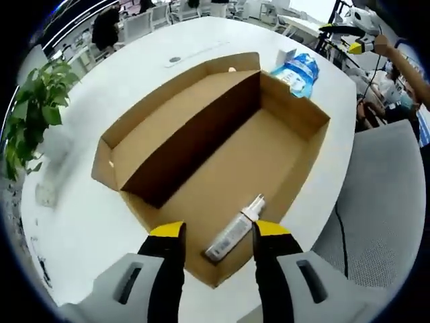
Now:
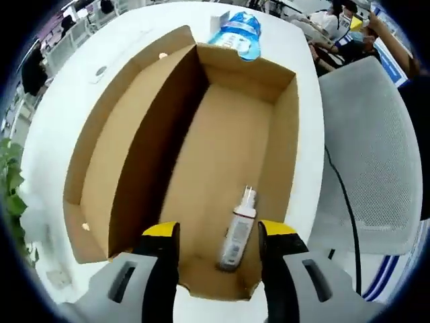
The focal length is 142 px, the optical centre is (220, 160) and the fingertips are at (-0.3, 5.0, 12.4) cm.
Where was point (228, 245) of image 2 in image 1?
[220, 238]
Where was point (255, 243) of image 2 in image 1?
[248, 243]
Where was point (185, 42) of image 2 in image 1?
[252, 65]
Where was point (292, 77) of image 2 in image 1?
[326, 120]
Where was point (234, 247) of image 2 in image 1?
[226, 241]
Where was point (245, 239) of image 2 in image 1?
[239, 237]
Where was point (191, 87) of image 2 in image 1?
[244, 104]
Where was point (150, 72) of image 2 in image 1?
[216, 79]
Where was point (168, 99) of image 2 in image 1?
[224, 105]
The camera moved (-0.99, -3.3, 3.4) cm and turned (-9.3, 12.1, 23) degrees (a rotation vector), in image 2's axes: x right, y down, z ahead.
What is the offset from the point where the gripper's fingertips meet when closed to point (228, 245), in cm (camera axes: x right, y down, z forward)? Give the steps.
Same point in image 1: (220, 238)
Lens distortion: too large to triangulate
Estimated depth ≈ 15.6 cm
Right of the camera ≈ 1.0 cm
Down from the camera ≈ 10.8 cm
From the fingertips = (right, down, depth) − fingertips = (1.0, 10.8, 15.6) − (-0.3, 5.0, 12.4) = (1.3, 5.8, 3.2) cm
If I closed now, would that point be between the fingertips? no
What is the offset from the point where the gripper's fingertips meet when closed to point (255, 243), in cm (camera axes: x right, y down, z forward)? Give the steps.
Same point in image 1: (248, 243)
Lens distortion: too large to triangulate
Estimated depth ≈ 14.1 cm
Right of the camera ≈ 4.1 cm
Down from the camera ≈ 9.7 cm
From the fingertips = (right, down, depth) − fingertips = (4.1, 9.7, 14.1) − (-0.3, 5.0, 12.4) = (4.4, 4.7, 1.7) cm
If I closed now, would that point be between the fingertips? no
